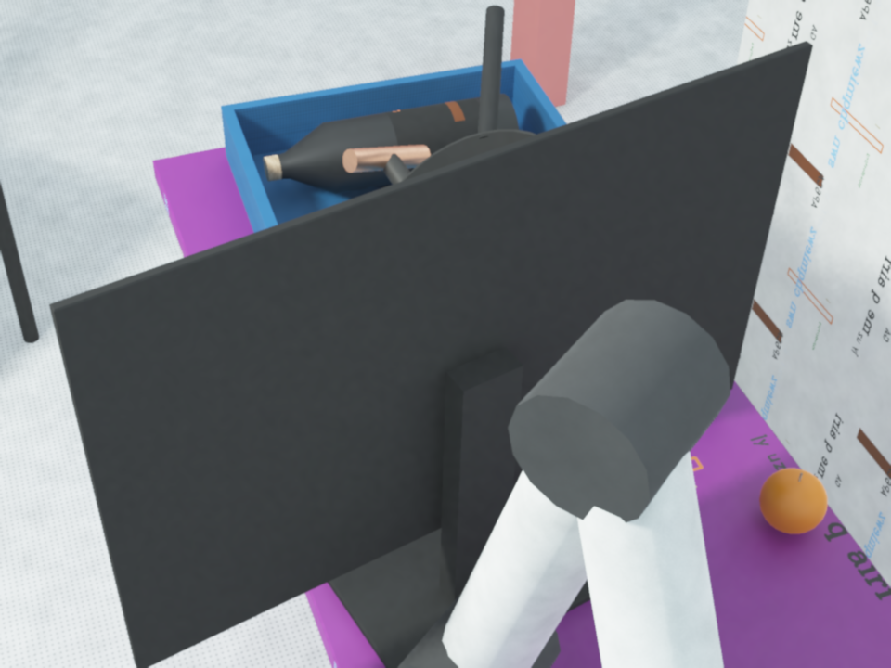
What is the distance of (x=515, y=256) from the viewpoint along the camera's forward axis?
39.06 inches

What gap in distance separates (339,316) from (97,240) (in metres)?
1.790

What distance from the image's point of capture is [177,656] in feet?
6.270

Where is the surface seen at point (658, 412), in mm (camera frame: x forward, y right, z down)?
(721, 115, 42)

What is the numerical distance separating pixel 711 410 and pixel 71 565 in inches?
58.54

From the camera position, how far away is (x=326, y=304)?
91.2 cm

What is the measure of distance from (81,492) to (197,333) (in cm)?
136.2

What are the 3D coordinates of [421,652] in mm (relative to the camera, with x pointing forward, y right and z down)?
(994, -18, 237)

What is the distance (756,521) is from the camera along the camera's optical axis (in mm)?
1285

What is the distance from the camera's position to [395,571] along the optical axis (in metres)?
1.220

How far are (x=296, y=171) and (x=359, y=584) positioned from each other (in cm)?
58.9

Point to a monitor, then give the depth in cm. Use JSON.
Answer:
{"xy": [400, 358], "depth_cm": 99.0}

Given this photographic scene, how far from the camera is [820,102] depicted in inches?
70.33

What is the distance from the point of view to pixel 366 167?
1515 millimetres

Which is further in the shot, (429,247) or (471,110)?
(471,110)

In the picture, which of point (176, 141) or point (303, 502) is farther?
point (176, 141)

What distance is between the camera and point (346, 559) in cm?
110.7

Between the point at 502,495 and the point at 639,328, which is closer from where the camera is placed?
the point at 639,328
